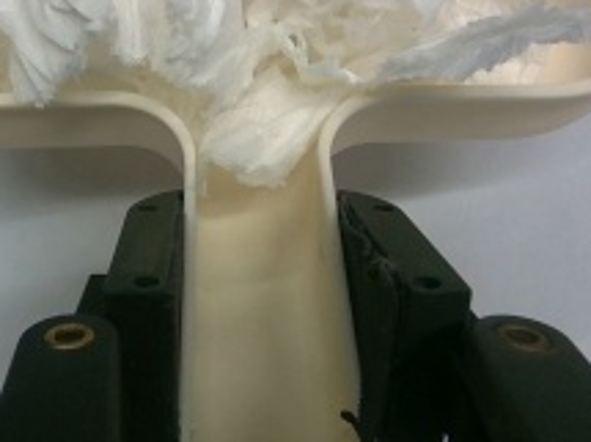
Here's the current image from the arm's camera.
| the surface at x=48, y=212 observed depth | 0.16 m |
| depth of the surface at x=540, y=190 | 0.18 m |
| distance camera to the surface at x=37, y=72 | 0.09 m |
